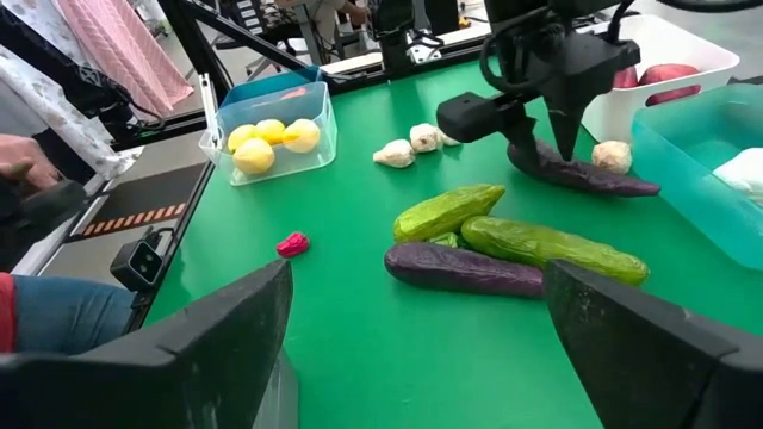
Prompt: Would pushing the purple eggplant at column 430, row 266 to the right, as seen from the camera, move it toward the white garlic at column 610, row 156?
Response: Yes

Prompt: Trimming the image from the bottom edge upward, which of the cucumber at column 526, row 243 or the white garlic stays visible longer?
Response: The white garlic

Prompt: Hit the white garlic sideways toward the nearest side edge of the frame. Which way is that, left or right?
Response: Right

Prompt: To set a cup down right next to the cucumber, which side of the image should it go on, right or left?
Response: Right

